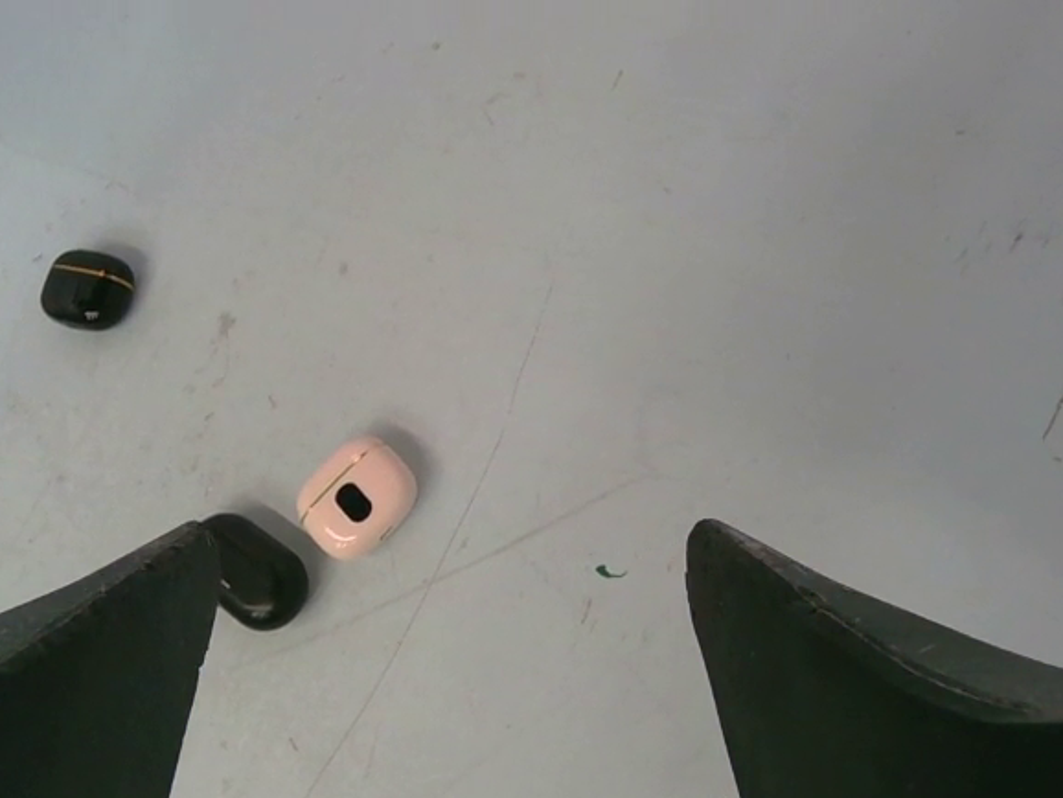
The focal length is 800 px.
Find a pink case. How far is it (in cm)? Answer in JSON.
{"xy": [361, 488], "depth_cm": 34.9}
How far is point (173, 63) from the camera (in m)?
0.487
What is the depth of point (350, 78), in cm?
44.1
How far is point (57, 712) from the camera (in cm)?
9.1
